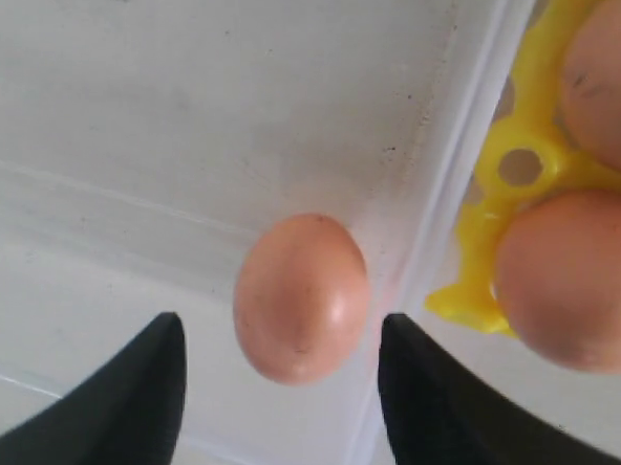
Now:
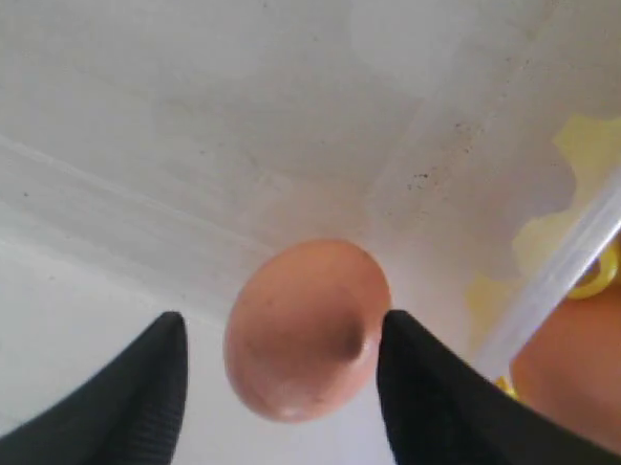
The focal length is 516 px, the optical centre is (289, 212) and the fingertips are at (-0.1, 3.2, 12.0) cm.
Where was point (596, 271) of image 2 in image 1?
[538, 167]
